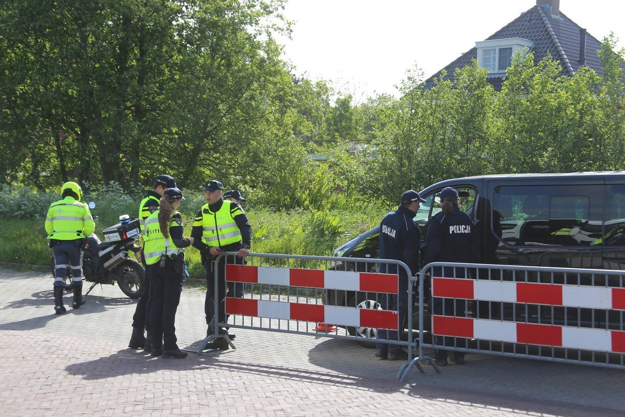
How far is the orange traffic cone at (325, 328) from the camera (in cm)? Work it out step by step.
Endpoints: (314, 327), (336, 328)
Actual size ≈ 26.4 cm
Size in pixels = sqrt((336 - 314)^2 + (328 - 327)^2) = 22 px
Focal length ≈ 650 px
Distance from the camera = focal length * actual size / size in pixels = 650 * 26.4 / 22 = 780.0 cm
